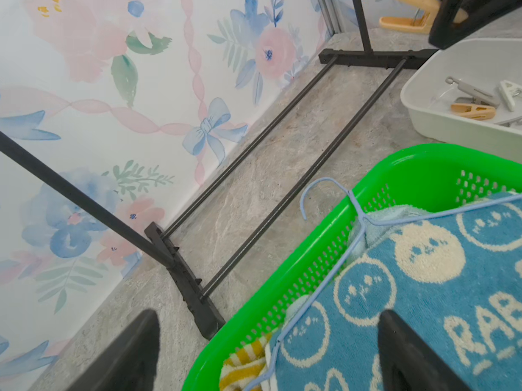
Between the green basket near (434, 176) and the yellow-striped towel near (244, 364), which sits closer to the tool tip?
yellow-striped towel

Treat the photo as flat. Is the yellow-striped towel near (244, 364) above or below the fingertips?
below

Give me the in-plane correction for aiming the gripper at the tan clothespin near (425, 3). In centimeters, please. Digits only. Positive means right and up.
[10.6, 8.9]

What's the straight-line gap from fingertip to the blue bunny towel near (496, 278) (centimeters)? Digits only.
18.9

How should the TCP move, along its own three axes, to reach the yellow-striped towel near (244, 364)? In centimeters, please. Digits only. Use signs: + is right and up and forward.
[-2.7, -18.7, 9.1]

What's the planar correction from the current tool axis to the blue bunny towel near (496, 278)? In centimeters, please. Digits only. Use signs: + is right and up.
[15.6, -7.2]

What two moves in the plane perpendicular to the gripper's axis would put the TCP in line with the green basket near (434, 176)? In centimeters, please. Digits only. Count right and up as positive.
[17.5, -6.9]

